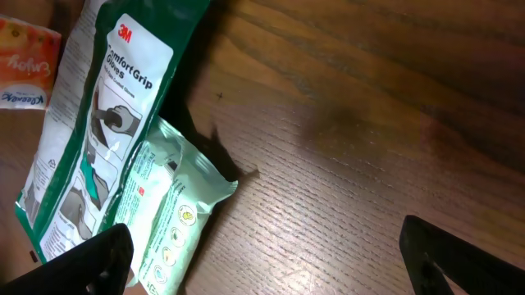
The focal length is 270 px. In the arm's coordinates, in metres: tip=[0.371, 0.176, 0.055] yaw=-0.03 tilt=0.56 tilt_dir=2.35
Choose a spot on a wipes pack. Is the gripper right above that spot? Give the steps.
Wipes pack: pixel (177, 214)
Going straight down, the gripper lands at: (306, 202)
Gap right in the picture ≈ -0.071 m
Gap up in the picture ≈ -0.008 m
Picture right, in the arm's axes = (cos(yaw), sin(yaw)) = (cos(-0.03), sin(-0.03)) = (1.000, -0.030)
Picture up, in the arm's axes = (-sin(yaw), cos(yaw)) = (0.030, 1.000)
Move = gap right · picture right + gap up · picture up = -0.071 · (1.000, -0.030) + (-0.008) · (0.030, 1.000) = (-0.071, -0.006) m
New position = tip + move = (0.371, 0.176) + (-0.071, -0.006) = (0.300, 0.170) m
Distance to move = √((-0.071)² + (-0.006)²) = 0.071 m
Lined up (within 0.02 m)? 0.071 ≥ 0.02, so no
